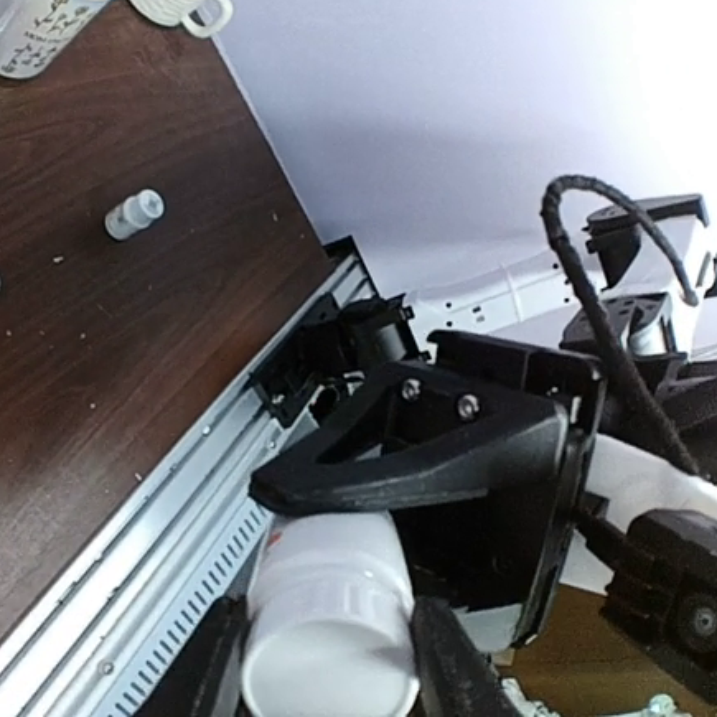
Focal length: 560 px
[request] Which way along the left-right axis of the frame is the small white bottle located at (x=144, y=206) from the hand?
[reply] left
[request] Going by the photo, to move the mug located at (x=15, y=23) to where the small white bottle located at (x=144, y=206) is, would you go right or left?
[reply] right
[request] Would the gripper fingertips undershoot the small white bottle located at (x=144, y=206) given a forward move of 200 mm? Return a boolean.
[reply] true
